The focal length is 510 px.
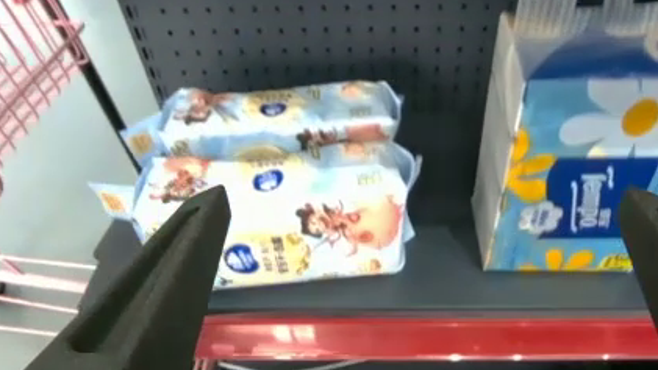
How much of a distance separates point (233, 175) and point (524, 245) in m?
0.25

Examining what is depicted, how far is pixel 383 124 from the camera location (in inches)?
18.45

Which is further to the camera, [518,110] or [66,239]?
[66,239]

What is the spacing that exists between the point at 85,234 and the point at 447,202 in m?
0.95

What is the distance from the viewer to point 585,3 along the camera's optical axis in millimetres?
331

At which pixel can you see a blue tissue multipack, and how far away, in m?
(610,144), 0.344 m

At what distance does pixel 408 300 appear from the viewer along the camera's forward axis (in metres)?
0.44

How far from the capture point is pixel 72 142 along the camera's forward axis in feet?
4.61

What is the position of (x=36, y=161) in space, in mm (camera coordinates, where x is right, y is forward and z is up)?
(-719, 1363, 54)

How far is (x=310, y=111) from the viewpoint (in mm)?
478

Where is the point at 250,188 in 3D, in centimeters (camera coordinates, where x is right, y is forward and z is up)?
(-5.8, 40.5, -0.3)

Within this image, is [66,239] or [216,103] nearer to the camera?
[216,103]

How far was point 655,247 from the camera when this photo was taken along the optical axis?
0.10 meters

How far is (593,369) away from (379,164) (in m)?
0.63

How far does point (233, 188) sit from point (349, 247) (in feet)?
0.34

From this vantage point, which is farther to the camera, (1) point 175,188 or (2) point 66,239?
(2) point 66,239

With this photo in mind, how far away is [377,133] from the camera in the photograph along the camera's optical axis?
0.47 m

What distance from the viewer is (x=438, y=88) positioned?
609 millimetres
